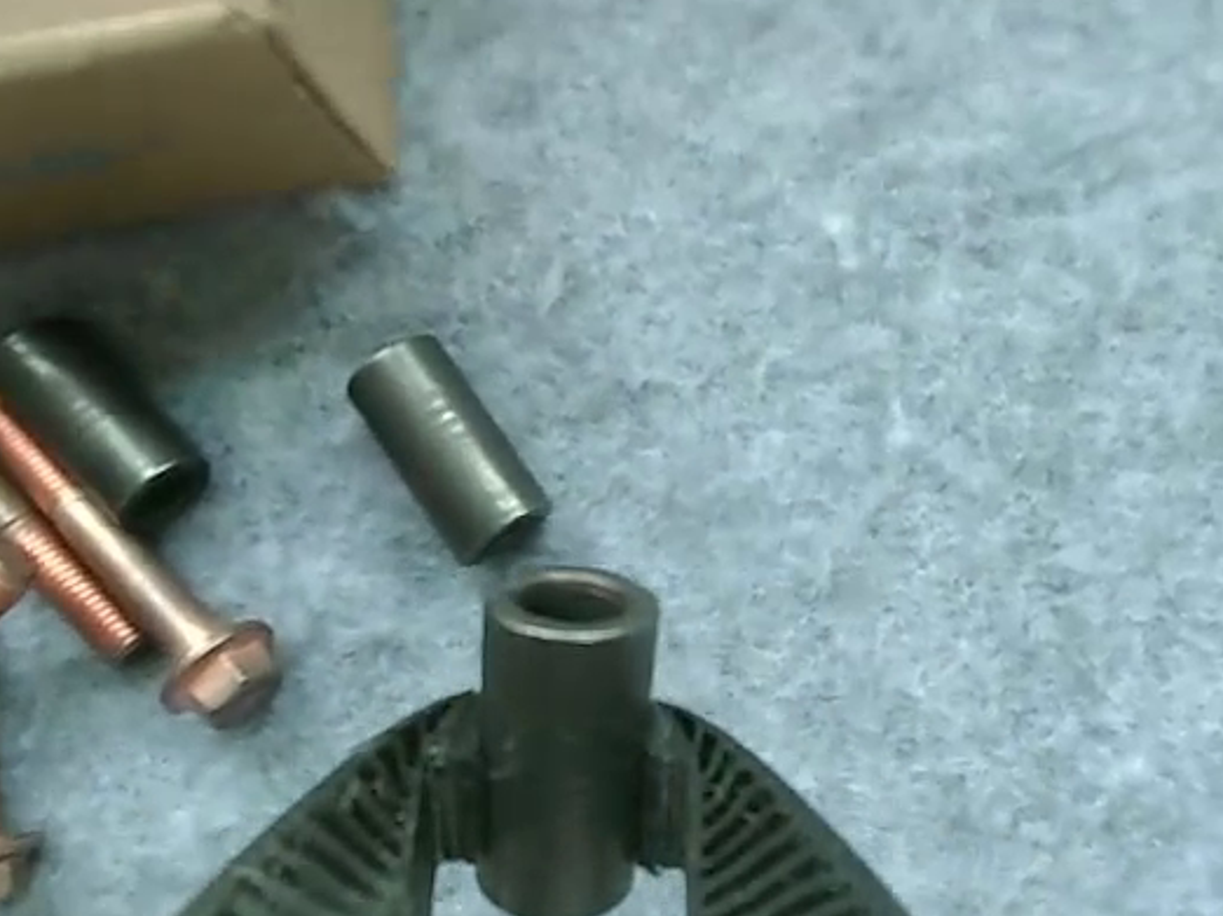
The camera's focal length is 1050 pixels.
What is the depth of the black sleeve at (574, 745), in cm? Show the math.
Physical size ≈ 1.7 cm
Edges: (483, 742), (647, 748)
Apparent size = √((647 − 483)² + (748 − 742)²) = 164 px
Depth = focal length × physical size ÷ apparent size = 1050 × 1.7 ÷ 164 = 10.9 cm
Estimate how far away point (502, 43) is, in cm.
17.8
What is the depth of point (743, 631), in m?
0.170
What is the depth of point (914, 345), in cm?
16.8
